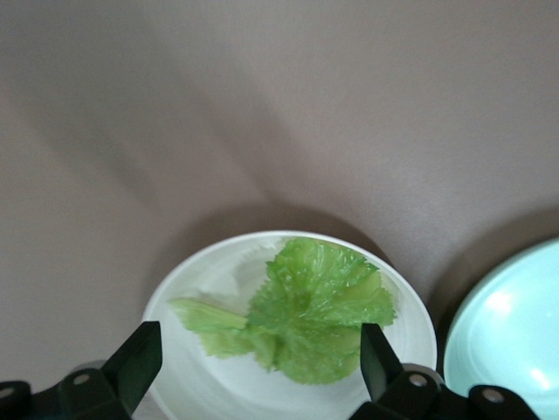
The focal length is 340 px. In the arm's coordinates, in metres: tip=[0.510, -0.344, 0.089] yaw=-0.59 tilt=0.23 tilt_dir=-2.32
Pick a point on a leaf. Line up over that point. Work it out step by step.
Leaf: at (305, 311)
Going straight down, the gripper lands at: (272, 261)
Error right in the image ≈ 0.023 m
Error up in the image ≈ -0.042 m
Image right, in the arm's axes = (cos(yaw), sin(yaw)) = (cos(-0.59), sin(-0.59)) = (0.831, -0.556)
Image up, in the arm's axes = (-sin(yaw), cos(yaw)) = (0.556, 0.831)
Move = error right · image right + error up · image up = 0.023 · (0.831, -0.556) + (-0.042) · (0.556, 0.831) = (-0.004, -0.048) m
Goal = tip + move = (0.510, -0.344) + (-0.004, -0.048) = (0.506, -0.392) m
Distance to move = √((-0.004)² + (-0.048)²) = 0.048 m
Lined up already (within 0.02 m)? 0.048 ≥ 0.02, so no
